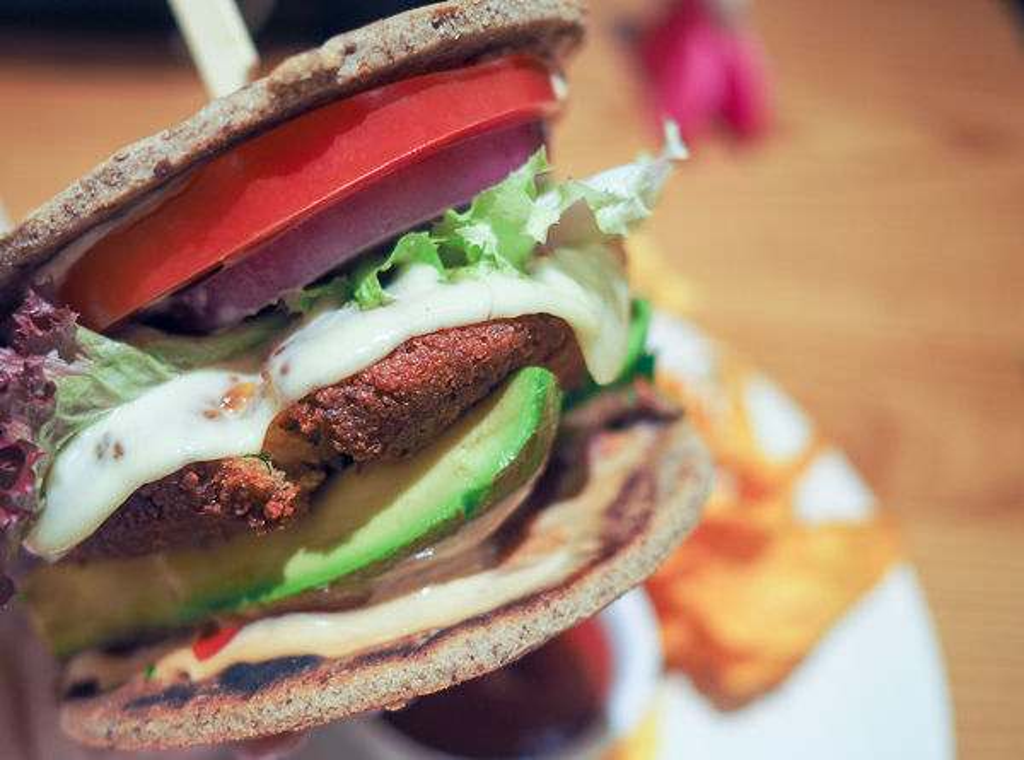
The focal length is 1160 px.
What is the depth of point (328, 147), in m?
0.158
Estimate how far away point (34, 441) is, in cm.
16.1
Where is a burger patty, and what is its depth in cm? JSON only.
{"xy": [337, 432], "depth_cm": 16.4}
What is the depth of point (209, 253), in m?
0.159
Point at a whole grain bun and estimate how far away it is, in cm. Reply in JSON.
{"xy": [517, 608], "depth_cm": 16.8}
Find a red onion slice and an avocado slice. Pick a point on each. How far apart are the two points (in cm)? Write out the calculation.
Red onion slice: pixel (352, 228), depth ≈ 16.7 cm
Avocado slice: pixel (320, 542), depth ≈ 17.6 cm
Offset in the image plane ≈ 4.7 cm
Depth offset = 17.6 - 16.7 = 0.9 cm
Total distance = √(offset in the image plane² + depth offset²) = √(4.7² + 0.9²) = 4.8 cm
